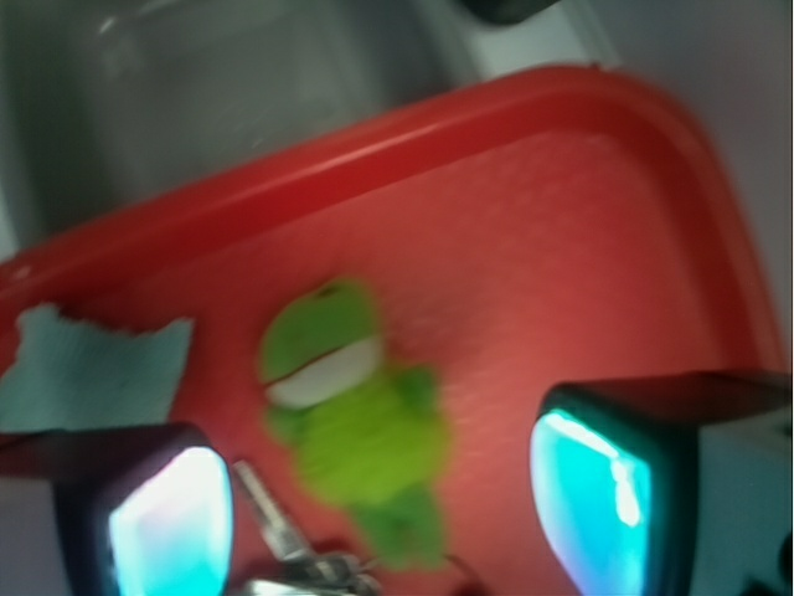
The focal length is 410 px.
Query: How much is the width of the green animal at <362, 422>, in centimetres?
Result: 5.5cm.
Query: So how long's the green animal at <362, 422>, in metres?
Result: 0.089m.
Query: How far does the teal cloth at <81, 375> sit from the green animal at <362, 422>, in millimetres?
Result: 93mm.
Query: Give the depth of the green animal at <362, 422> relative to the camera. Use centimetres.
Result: 13.6cm.
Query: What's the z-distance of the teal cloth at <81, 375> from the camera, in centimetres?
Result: 12.7cm.
